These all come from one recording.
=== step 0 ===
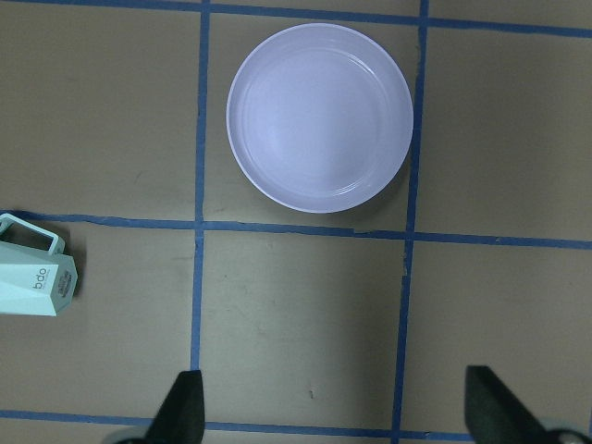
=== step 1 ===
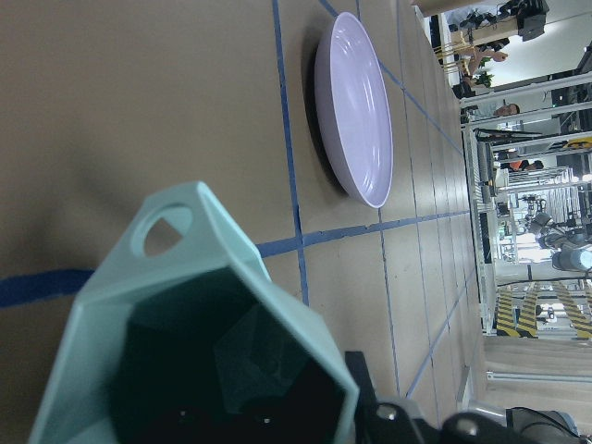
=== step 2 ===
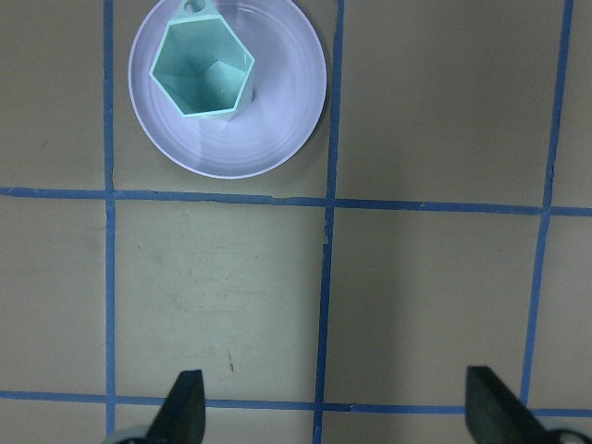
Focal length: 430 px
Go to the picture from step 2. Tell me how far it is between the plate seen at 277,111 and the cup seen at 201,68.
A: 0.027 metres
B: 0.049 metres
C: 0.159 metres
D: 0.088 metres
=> D
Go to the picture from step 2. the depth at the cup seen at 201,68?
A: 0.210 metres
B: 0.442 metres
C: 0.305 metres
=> B
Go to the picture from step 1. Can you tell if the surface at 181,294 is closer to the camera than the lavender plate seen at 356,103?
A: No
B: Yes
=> B
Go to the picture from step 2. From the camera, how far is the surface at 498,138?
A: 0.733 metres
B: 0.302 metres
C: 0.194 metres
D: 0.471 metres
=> D
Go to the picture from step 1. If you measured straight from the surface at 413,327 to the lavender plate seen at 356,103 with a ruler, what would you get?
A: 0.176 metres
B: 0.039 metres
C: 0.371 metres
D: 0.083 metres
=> C
